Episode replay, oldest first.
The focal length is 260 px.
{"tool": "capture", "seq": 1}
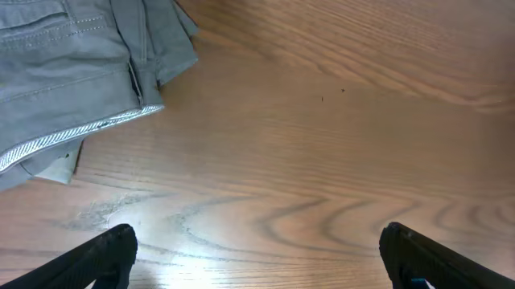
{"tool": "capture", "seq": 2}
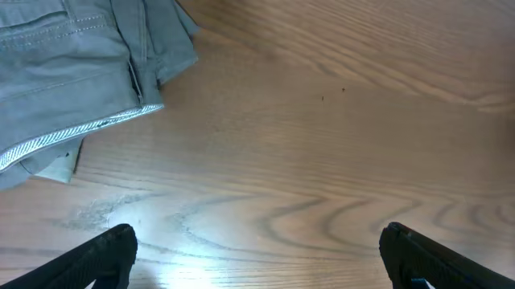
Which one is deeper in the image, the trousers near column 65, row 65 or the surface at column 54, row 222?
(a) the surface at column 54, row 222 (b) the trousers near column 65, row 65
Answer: (a)
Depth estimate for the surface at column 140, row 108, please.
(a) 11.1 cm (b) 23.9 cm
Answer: (b)
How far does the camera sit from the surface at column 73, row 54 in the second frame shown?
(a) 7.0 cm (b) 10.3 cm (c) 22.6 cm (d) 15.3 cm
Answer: (c)
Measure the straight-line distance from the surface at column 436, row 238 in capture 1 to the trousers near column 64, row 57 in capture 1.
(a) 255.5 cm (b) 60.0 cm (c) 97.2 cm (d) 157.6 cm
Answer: (b)
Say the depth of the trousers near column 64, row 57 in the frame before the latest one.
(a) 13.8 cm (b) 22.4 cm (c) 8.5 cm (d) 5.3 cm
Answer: (b)
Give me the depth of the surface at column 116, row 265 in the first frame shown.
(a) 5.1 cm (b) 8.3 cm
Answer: (b)
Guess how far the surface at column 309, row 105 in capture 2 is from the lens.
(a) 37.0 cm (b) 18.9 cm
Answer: (a)
